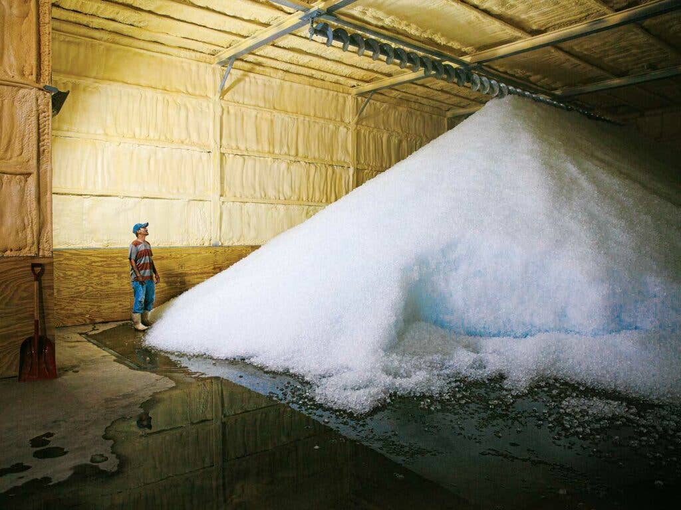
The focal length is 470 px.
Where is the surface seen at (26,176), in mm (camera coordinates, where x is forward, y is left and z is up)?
(3408, 2301, 572)

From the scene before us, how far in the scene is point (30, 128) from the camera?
341cm

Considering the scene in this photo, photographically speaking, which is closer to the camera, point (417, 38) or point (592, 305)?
point (592, 305)

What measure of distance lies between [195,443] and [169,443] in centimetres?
12

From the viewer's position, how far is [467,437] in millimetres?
2416

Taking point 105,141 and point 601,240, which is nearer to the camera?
point 601,240

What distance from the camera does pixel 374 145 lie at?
8.91 m

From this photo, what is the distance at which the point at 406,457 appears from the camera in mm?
2211

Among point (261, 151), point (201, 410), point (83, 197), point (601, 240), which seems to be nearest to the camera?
point (201, 410)

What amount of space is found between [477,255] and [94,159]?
4.67 m

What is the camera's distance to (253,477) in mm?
2027

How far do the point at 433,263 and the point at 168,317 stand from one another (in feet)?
9.84

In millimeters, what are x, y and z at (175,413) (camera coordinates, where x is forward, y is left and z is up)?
(2723, 963, -928)

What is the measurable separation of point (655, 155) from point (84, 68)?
854cm

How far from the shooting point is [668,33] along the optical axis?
5.91 meters

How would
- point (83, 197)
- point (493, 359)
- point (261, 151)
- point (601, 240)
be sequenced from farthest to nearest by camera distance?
point (261, 151) > point (83, 197) > point (601, 240) > point (493, 359)

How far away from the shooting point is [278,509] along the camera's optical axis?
181 cm

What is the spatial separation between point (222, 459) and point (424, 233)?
108 inches

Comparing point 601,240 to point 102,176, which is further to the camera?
point 102,176

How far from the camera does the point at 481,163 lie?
504cm

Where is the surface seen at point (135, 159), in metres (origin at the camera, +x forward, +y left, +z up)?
(6.01, 2.65, 1.24)

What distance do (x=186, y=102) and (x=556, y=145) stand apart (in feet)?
15.8

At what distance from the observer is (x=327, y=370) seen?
3297 millimetres
